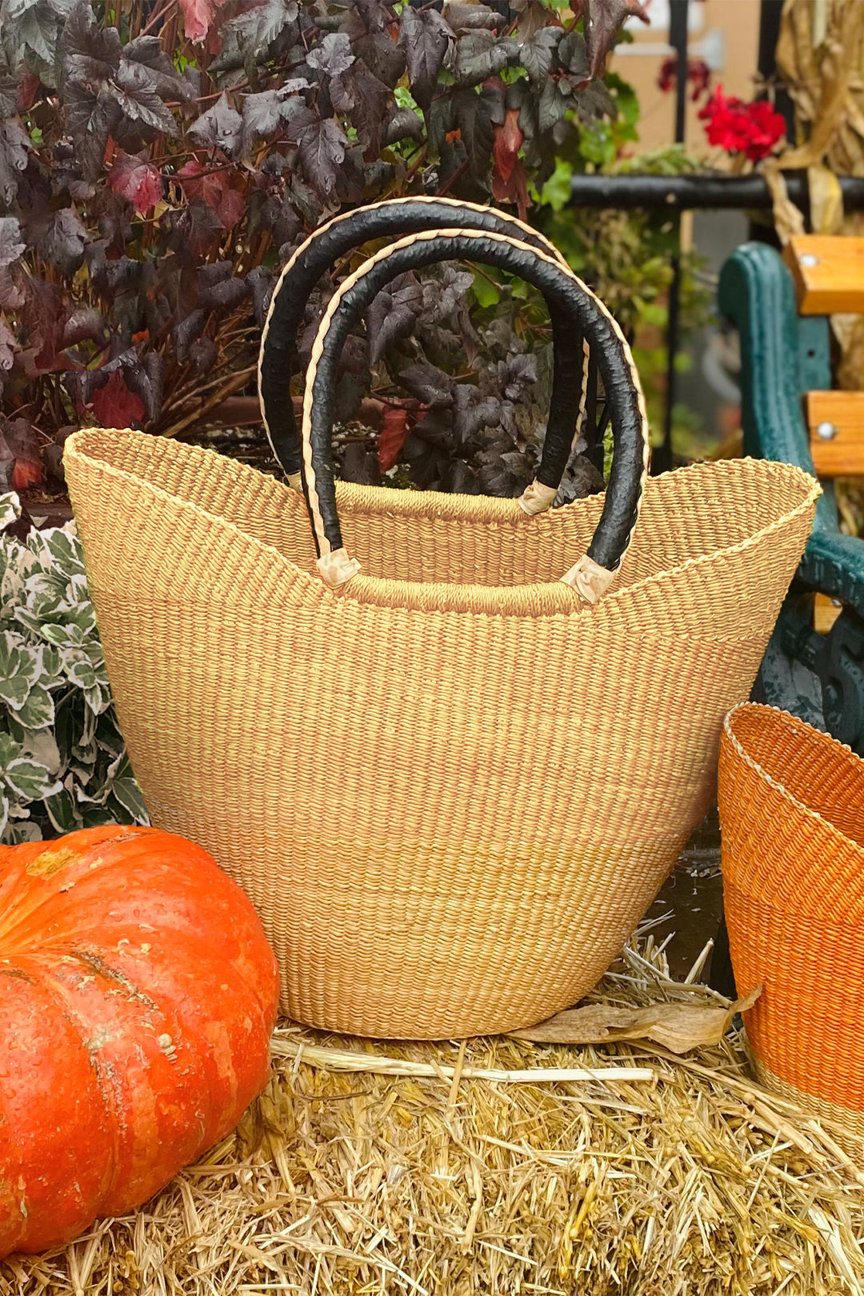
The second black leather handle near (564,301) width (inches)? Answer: 8.1 inches.
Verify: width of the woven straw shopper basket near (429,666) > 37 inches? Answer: No.
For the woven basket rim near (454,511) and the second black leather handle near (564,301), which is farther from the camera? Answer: The woven basket rim.
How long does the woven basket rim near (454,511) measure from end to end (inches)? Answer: 20.0 inches.
